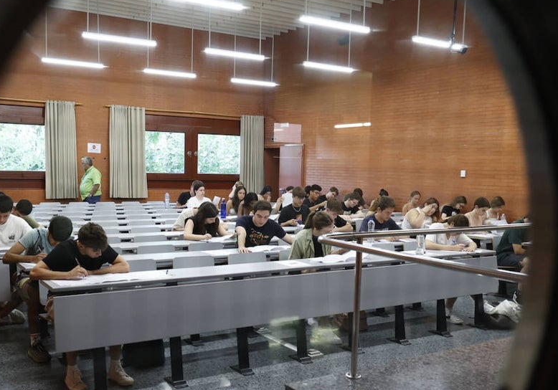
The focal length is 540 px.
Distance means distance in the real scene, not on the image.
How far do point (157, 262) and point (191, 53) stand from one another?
1020 centimetres

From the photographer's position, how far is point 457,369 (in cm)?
246

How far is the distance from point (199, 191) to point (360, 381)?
20.1 feet

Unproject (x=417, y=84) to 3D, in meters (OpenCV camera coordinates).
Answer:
(2.69, -2.15, 11.10)

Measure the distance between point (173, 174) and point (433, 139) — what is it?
21.2ft

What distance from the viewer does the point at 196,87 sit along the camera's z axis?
14.1 m

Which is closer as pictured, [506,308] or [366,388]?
[366,388]

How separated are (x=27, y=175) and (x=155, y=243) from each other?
784cm

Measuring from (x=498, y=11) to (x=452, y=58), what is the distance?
10179 millimetres

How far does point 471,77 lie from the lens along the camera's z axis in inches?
399

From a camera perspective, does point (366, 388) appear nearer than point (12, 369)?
Yes

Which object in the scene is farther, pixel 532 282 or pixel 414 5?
pixel 414 5

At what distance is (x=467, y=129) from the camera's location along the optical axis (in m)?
10.2

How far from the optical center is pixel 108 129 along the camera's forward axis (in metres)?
12.8

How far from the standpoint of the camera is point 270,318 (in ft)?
13.1

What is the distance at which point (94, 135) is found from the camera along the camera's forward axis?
1268 cm

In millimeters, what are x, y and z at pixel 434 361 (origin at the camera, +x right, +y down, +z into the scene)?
(718, 777, 2546)

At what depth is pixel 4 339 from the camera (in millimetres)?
4270

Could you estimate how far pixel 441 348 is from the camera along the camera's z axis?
4.56m

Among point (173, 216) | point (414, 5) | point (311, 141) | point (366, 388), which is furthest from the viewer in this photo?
point (311, 141)

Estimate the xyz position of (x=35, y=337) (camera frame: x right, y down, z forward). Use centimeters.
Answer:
(-183, 107, 388)

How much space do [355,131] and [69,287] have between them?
32.4 feet

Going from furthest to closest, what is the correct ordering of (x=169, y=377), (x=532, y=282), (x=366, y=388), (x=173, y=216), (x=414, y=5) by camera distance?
(x=414, y=5) → (x=173, y=216) → (x=169, y=377) → (x=366, y=388) → (x=532, y=282)
